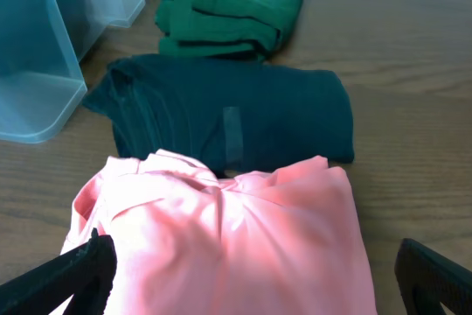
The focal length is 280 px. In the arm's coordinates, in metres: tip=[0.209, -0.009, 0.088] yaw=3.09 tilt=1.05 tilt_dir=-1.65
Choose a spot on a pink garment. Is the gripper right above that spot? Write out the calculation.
Pink garment: pixel (241, 245)
Where the gripper would land: (246, 299)
Error right in the picture ≈ -0.003 m
Error up in the picture ≈ 0.028 m
Picture right, in the arm's axes = (cos(yaw), sin(yaw)) = (cos(3.09), sin(3.09)) = (-0.999, 0.052)
Picture up, in the arm's axes = (-sin(yaw), cos(yaw)) = (-0.052, -0.999)
Move = error right × picture right + error up × picture up = -0.003 × (-0.999, 0.052) + 0.028 × (-0.052, -0.999) = (0.002, -0.028) m
New position = tip + move = (0.209, -0.009) + (0.002, -0.028) = (0.211, -0.037) m
Distance to move = √(0.002² + (-0.028)²) = 0.028 m
Lined up (within 0.02 m)? 0.028 ≥ 0.02, so no
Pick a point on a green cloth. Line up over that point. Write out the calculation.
Green cloth: pixel (211, 27)
Where the gripper would land: (246, 299)
Error right in the picture ≈ -0.041 m
Error up in the picture ≈ 0.236 m
Picture right, in the arm's axes = (cos(yaw), sin(yaw)) = (cos(3.09), sin(3.09)) = (-0.999, 0.052)
Picture up, in the arm's axes = (-sin(yaw), cos(yaw)) = (-0.052, -0.999)
Move = error right × picture right + error up × picture up = -0.041 × (-0.999, 0.052) + 0.236 × (-0.052, -0.999) = (0.029, -0.238) m
New position = tip + move = (0.209, -0.009) + (0.029, -0.238) = (0.238, -0.247) m
Distance to move = √(0.029² + (-0.238)²) = 0.240 m
Already lined up (within 0.02 m)? 0.240 ≥ 0.02, so no
